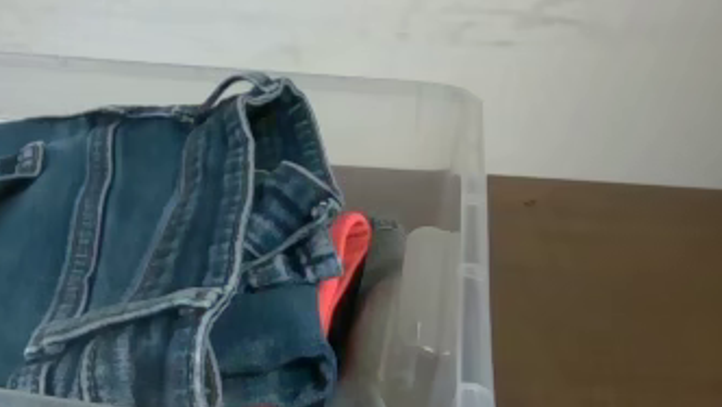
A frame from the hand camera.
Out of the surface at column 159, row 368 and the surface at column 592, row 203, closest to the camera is the surface at column 159, row 368.
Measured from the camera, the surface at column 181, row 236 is 10.5 in away.
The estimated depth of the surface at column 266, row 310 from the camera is 9.7 in.
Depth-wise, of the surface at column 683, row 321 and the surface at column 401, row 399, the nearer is the surface at column 401, row 399.
